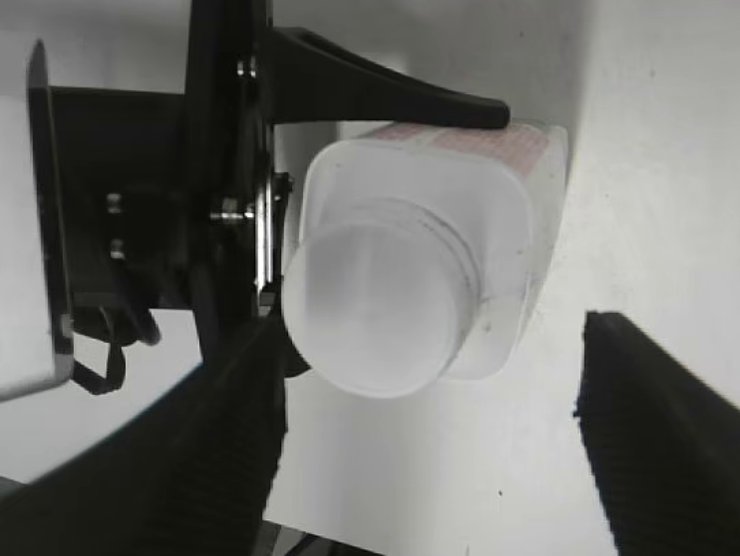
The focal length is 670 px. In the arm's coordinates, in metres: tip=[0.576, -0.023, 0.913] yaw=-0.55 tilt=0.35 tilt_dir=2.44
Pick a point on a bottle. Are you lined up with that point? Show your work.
Bottle: at (419, 262)
Where the gripper would land: (447, 340)
Error right in the picture ≈ -0.008 m
Error up in the picture ≈ 0.014 m
Picture right, in the arm's axes = (cos(yaw), sin(yaw)) = (cos(-0.55), sin(-0.55)) = (0.853, -0.523)
Picture up, in the arm's axes = (-sin(yaw), cos(yaw)) = (0.523, 0.853)
Move = error right × picture right + error up × picture up = -0.008 × (0.853, -0.523) + 0.014 × (0.523, 0.853) = (0.000, 0.016) m
Target = tip + move = (0.576, -0.023) + (0.000, 0.016) = (0.576, -0.007) m
Distance to move = √(0.000² + 0.016²) = 0.016 m
Lined up (within 0.02 m)? 0.016 < 0.02, so yes
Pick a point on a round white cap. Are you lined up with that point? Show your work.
Round white cap: at (380, 288)
Where the gripper would land: (447, 340)
Error right in the picture ≈ -0.014 m
Error up in the picture ≈ 0.008 m
Picture right, in the arm's axes = (cos(yaw), sin(yaw)) = (cos(-0.55), sin(-0.55)) = (0.853, -0.523)
Picture up, in the arm's axes = (-sin(yaw), cos(yaw)) = (0.523, 0.853)
Move = error right × picture right + error up × picture up = -0.014 × (0.853, -0.523) + 0.008 × (0.523, 0.853) = (-0.008, 0.014) m
Target = tip + move = (0.576, -0.023) + (-0.008, 0.014) = (0.568, -0.009) m
Distance to move = √((-0.008)² + 0.014²) = 0.016 m
Lined up (within 0.02 m)? 0.016 < 0.02, so yes
